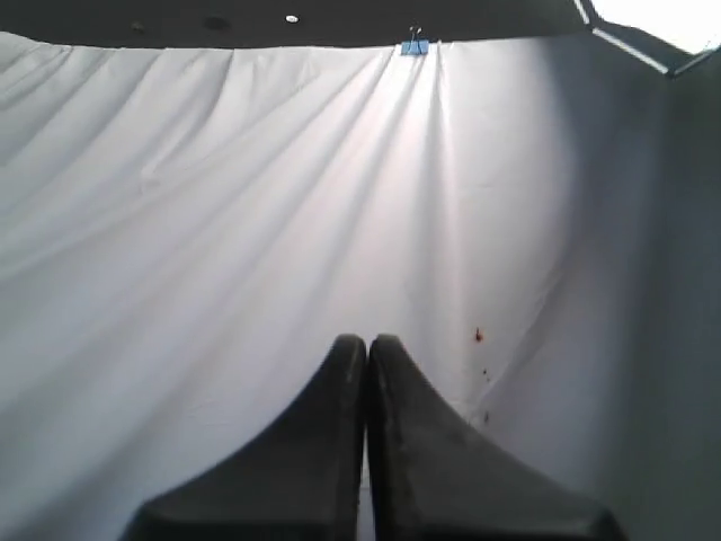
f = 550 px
Query: Where in the image can you see the white cloth backdrop?
Result: (225, 204)
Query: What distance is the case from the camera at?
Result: not in the image
